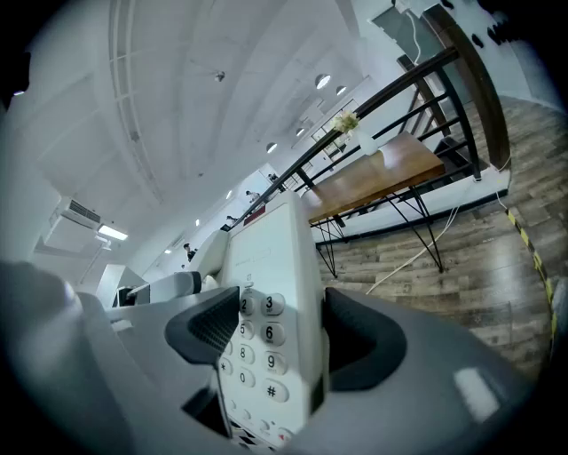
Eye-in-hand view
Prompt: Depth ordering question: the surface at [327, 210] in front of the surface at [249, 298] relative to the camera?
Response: No

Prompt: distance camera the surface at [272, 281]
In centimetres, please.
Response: Looks like 8.7 centimetres.

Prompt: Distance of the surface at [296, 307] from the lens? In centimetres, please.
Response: Looks like 6.9 centimetres.

